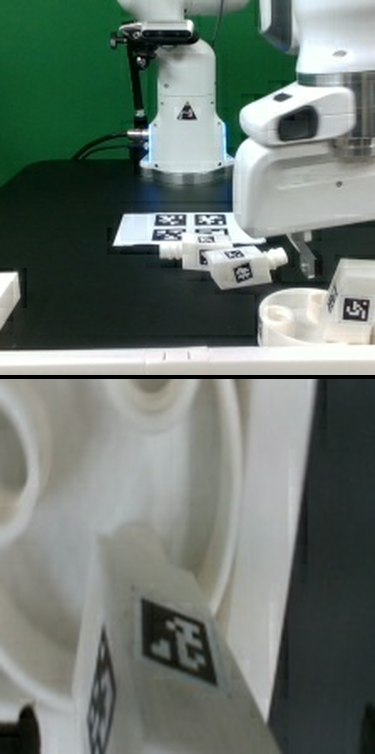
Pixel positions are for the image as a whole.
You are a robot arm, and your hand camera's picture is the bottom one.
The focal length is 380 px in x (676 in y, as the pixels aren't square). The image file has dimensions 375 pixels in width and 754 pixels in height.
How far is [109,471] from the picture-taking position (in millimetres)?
144

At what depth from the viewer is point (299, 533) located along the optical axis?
0.167m

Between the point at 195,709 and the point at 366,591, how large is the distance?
12.0 centimetres

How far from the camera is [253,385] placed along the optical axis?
123 mm

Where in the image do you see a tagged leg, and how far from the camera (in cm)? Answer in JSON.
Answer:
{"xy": [164, 661], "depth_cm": 9.8}

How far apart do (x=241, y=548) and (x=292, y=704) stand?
7.1 cm

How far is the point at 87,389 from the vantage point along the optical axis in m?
0.137

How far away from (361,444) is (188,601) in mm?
90

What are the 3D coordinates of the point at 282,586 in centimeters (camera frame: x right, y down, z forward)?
(3.4, 0.4, 13.9)

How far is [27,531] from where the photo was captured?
0.144 m

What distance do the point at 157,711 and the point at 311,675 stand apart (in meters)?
0.118

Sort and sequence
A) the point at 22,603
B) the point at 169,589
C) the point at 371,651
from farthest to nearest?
the point at 371,651, the point at 22,603, the point at 169,589

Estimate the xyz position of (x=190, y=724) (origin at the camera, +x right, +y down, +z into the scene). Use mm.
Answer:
(1, 20, 86)

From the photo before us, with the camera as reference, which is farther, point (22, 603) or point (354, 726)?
point (354, 726)

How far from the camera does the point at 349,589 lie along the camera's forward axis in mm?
176

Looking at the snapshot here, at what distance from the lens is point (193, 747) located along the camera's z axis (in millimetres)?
81

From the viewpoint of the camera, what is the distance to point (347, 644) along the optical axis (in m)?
0.181
